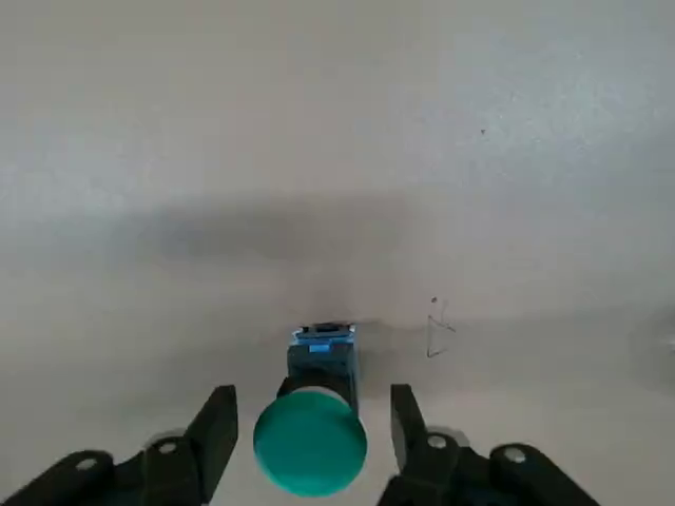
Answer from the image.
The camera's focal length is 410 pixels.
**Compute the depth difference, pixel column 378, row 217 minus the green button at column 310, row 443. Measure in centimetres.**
The difference in camera distance, pixel column 378, row 217 minus the green button at column 310, row 443, is 6.4 cm.

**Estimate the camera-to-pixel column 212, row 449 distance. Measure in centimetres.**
Pixel column 212, row 449 appears at a camera distance of 11.8 cm.

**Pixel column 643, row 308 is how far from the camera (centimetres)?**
Measured from the camera, pixel column 643, row 308 is 19.4 cm away.

